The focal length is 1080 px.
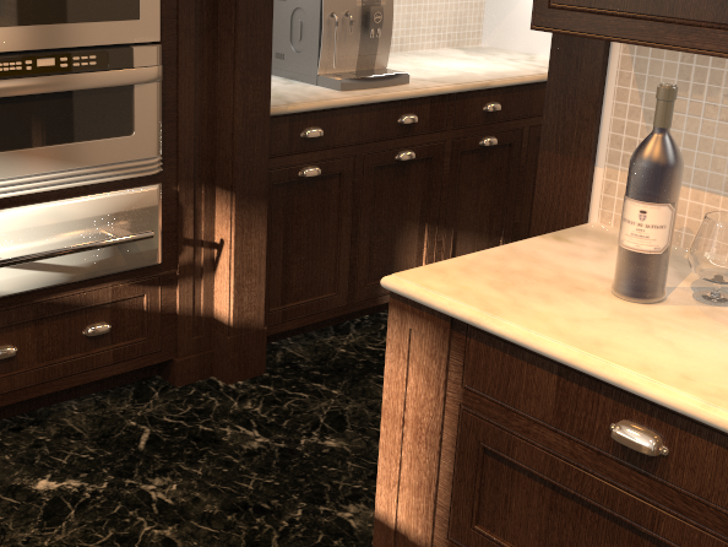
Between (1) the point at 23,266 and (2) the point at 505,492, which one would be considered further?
(1) the point at 23,266

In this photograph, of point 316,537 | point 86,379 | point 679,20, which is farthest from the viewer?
point 86,379

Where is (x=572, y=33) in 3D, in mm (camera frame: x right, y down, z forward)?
(377, -435, 1990)

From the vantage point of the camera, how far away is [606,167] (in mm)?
2354

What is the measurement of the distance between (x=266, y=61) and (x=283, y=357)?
1.08m

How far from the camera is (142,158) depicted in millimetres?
3214

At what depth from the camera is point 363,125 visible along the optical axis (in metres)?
3.79

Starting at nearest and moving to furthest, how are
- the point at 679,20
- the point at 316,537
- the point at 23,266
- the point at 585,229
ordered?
the point at 679,20 < the point at 585,229 < the point at 316,537 < the point at 23,266

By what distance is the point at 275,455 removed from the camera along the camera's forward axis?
317cm

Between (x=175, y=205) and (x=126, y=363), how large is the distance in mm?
529

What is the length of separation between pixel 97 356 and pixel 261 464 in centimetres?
64

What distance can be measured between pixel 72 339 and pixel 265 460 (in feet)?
2.29

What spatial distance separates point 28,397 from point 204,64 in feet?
3.75

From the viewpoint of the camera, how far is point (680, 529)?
5.44 feet

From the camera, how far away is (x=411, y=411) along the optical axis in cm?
204

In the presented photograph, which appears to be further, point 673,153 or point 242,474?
point 242,474

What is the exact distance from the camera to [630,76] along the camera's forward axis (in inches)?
89.3

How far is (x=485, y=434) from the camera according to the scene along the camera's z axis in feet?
6.28

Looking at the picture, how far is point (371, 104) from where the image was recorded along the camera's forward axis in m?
3.80

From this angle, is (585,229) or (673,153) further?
(585,229)

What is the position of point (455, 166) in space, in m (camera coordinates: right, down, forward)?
(0.35, -0.41, 4.18)

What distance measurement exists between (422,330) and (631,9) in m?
0.66

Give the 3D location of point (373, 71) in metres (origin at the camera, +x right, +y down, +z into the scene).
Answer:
(0.03, -0.74, 3.96)
